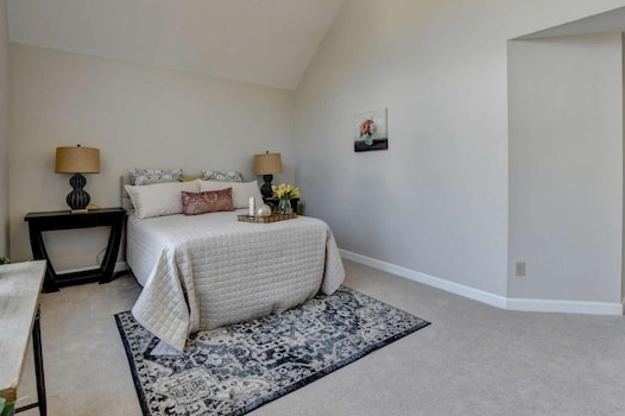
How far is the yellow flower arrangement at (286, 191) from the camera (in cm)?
310.7
